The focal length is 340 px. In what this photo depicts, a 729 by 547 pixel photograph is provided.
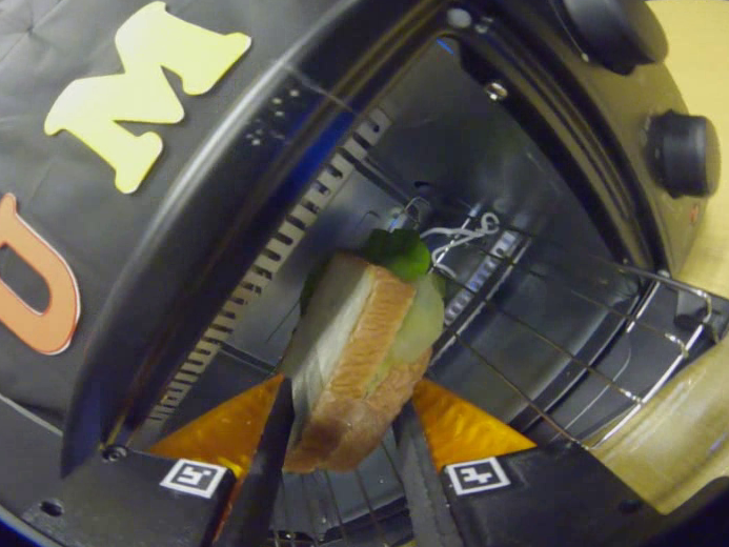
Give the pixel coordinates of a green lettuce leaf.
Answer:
(402, 255)

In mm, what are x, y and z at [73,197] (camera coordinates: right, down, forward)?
(-510, -144, 430)

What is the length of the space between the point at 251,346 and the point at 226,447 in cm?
21.0

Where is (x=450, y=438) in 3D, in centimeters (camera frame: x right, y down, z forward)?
(2.7, 5.9, 9.4)

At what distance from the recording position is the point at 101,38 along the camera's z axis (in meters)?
0.361

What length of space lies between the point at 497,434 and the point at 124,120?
653 millimetres

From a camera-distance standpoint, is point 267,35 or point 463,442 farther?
point 267,35

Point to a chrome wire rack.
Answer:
(557, 312)

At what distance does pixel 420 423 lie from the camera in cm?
10.3

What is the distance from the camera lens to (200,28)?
39.3 cm

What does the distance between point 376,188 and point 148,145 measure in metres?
0.417

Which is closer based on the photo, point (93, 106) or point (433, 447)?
point (433, 447)

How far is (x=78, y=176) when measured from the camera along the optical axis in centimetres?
42.5

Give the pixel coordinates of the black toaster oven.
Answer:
(398,176)

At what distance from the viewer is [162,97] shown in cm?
42.1

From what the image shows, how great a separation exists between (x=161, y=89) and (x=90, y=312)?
467mm

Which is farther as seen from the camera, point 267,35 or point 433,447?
point 267,35

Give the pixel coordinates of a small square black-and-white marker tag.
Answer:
(194,477)

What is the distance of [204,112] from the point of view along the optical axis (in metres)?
0.437

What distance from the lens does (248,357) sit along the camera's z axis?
0.924ft

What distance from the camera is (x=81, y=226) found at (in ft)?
1.455
